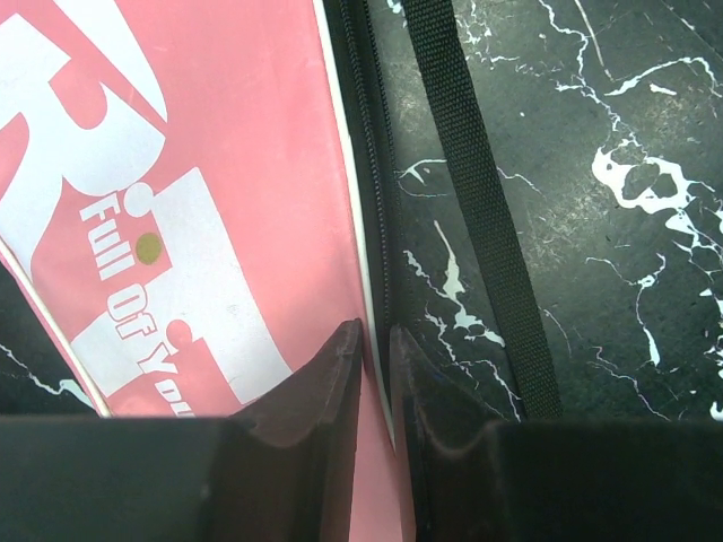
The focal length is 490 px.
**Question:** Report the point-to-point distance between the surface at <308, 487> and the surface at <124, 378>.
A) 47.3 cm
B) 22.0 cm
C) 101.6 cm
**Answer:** B)

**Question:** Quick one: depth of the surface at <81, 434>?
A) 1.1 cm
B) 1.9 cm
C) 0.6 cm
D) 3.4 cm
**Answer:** D)

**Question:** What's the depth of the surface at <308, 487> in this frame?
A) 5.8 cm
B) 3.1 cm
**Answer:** A)

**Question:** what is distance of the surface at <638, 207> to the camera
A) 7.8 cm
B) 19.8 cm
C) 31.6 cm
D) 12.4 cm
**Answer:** B)

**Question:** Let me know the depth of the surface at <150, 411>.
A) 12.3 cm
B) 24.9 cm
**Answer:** B)

